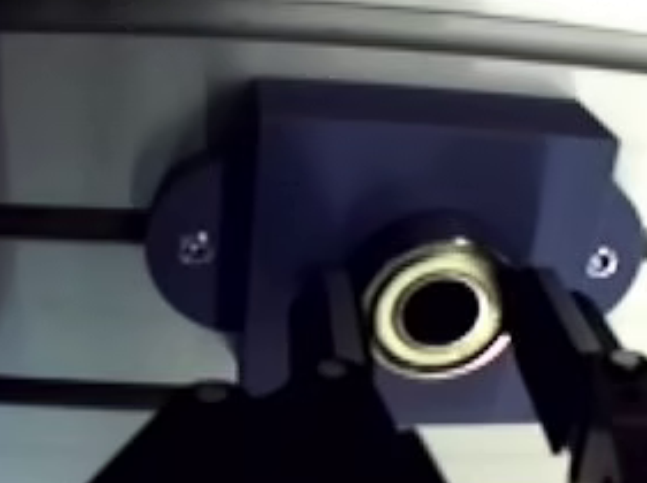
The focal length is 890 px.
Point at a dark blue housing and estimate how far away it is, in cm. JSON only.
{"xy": [415, 164], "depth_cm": 17.2}
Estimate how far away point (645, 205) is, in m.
0.208
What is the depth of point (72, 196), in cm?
19.7
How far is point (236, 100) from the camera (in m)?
0.189
